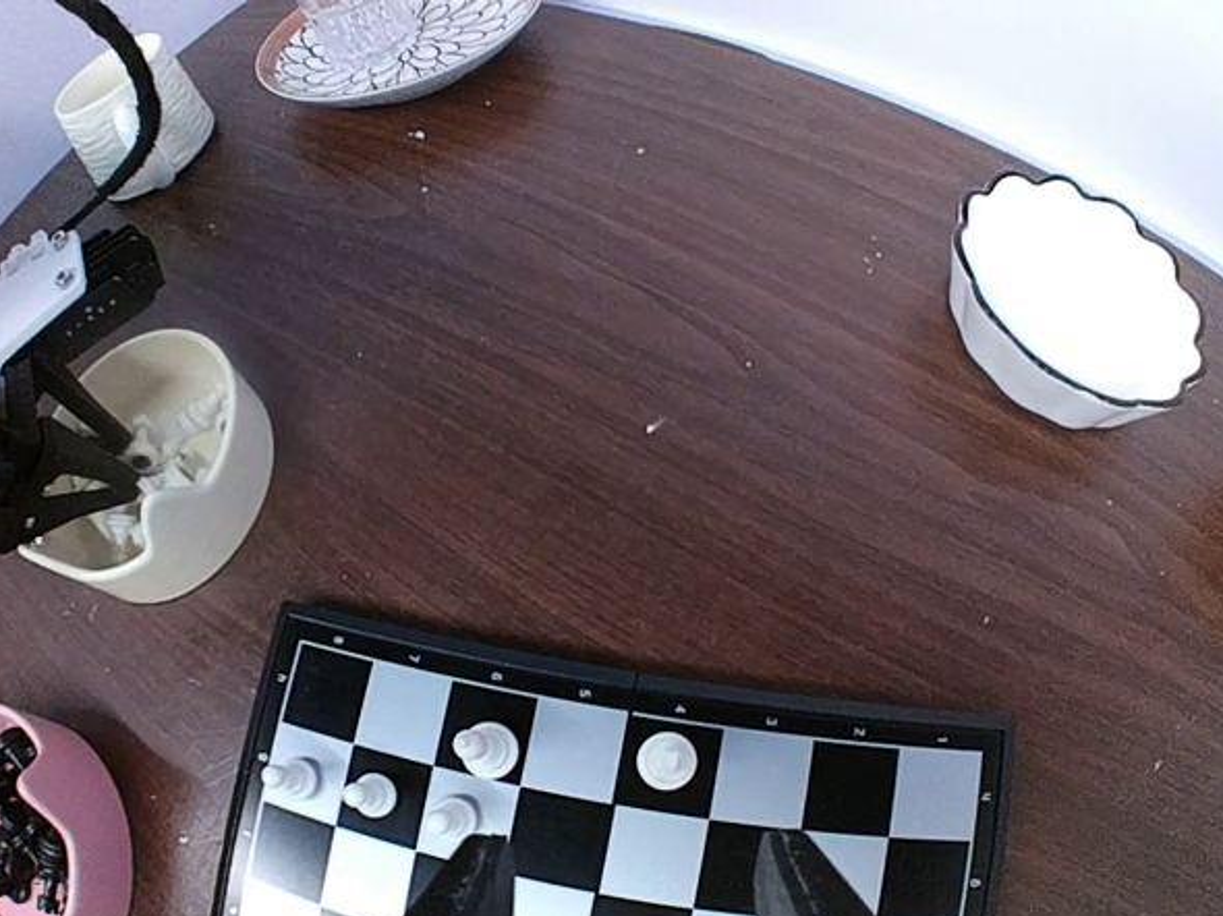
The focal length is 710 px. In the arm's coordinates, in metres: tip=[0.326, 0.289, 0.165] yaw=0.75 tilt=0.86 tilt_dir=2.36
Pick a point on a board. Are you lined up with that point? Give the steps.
Board: pixel (635, 875)
Spot straight below the gripper: (654, 832)
Gap right in the image ~ -0.006 m
Gap up in the image ~ -0.015 m
Image right, in the arm's axes = (cos(yaw), sin(yaw)) = (cos(0.75), sin(0.75)) = (0.732, 0.682)
Image up, in the arm's axes = (-sin(yaw), cos(yaw)) = (-0.682, 0.732)
Move = gap right * image right + gap up * image up = -0.006 * (0.732, 0.682) + (-0.015) * (-0.682, 0.732) = (0.006, -0.015) m
New position = tip + move = (0.326, 0.289) + (0.006, -0.015) = (0.332, 0.274) m
Distance to move = sqrt(0.006**2 + (-0.015)**2) = 0.016 m
Lined up (within 0.02 m)? 0.016 < 0.02, so yes
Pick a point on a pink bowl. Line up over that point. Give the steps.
Pink bowl: pixel (67, 786)
Spot straight below the gripper: (654, 832)
Gap right in the image ~ -0.232 m
Gap up in the image ~ -0.007 m, ignoring height (the point only appears above the landing spot because of the viewpoint)
Image right, in the arm's axes = (cos(yaw), sin(yaw)) = (cos(0.75), sin(0.75)) = (0.732, 0.682)
Image up, in the arm's axes = (-sin(yaw), cos(yaw)) = (-0.682, 0.732)
Move = gap right * image right + gap up * image up = -0.232 * (0.732, 0.682) + (-0.007) * (-0.682, 0.732) = (-0.165, -0.163) m
New position = tip + move = (0.326, 0.289) + (-0.165, -0.163) = (0.161, 0.126) m
Distance to move = sqrt((-0.165)**2 + (-0.163)**2) = 0.232 m
Lined up to begin with (within 0.02 m)? 0.232 >= 0.02, so no
